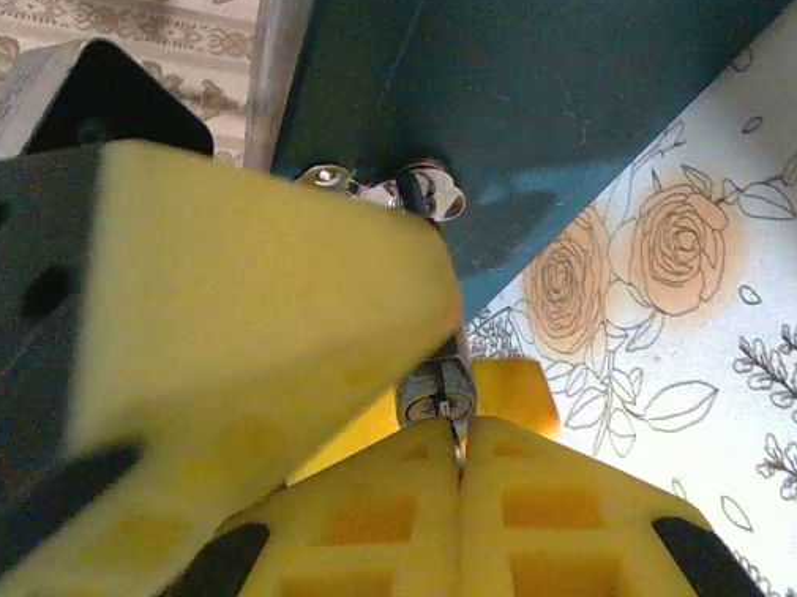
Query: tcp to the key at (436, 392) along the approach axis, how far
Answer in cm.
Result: 0.6
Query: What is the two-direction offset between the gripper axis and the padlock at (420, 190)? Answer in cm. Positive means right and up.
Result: (-0.7, 2.6)
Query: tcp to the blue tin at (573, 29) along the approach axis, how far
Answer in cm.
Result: 3.3
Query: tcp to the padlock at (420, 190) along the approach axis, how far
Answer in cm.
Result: 4.0
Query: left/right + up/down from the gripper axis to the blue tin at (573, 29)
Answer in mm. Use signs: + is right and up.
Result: (19, 57)
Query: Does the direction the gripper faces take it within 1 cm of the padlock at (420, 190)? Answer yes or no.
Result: No
